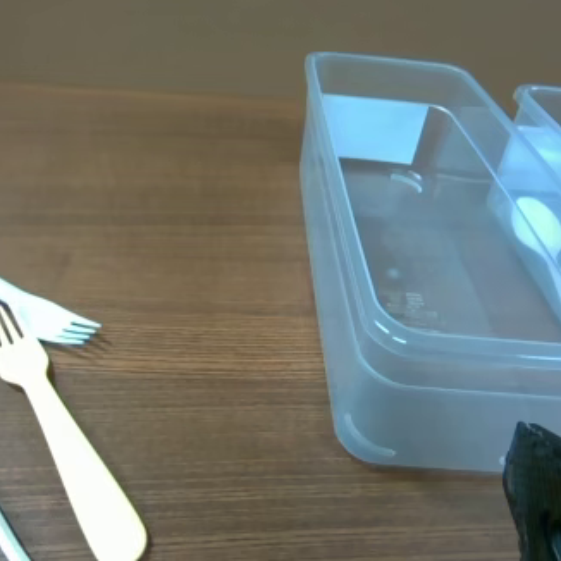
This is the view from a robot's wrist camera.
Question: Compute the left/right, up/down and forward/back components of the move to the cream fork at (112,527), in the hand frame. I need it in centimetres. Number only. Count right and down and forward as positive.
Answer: [-5.4, +13.5, +8.9]

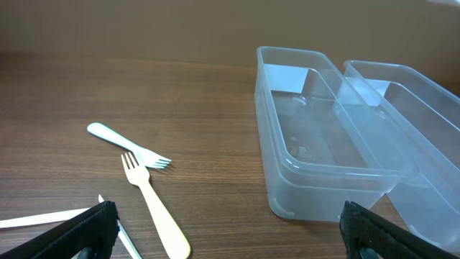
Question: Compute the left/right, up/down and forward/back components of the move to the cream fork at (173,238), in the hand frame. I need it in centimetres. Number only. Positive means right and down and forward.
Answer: [-5.8, +13.4, +9.5]

